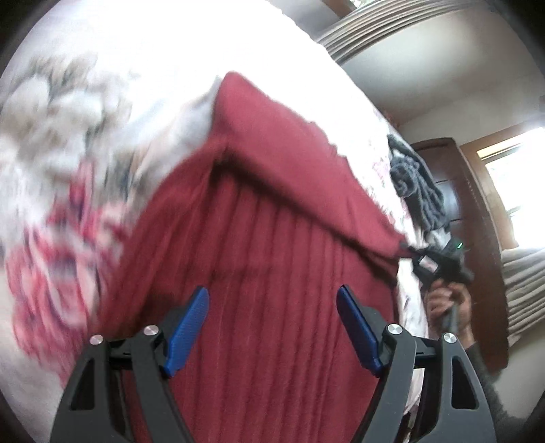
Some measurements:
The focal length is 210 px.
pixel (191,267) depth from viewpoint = 4 inches
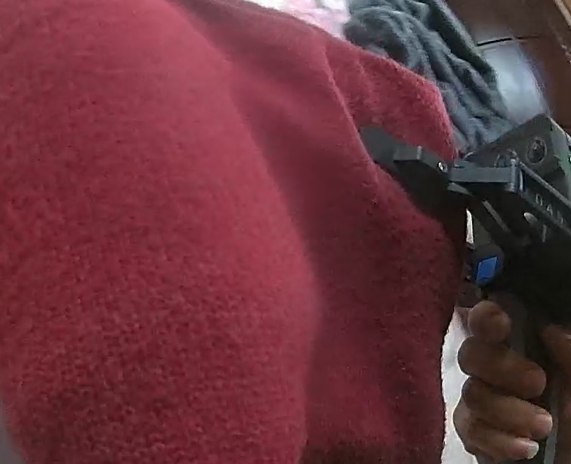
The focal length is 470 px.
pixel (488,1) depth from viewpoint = 55 inches
